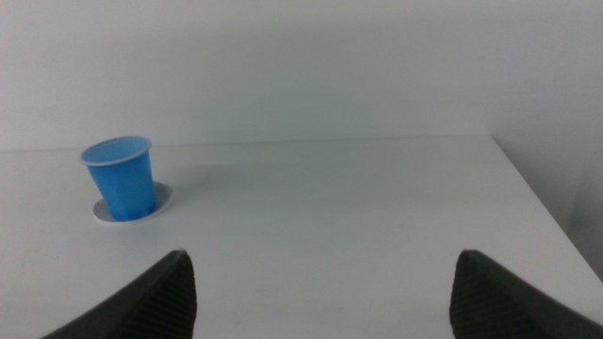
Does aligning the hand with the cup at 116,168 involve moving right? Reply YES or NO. NO
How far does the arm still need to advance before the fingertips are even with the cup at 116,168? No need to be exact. 310 mm
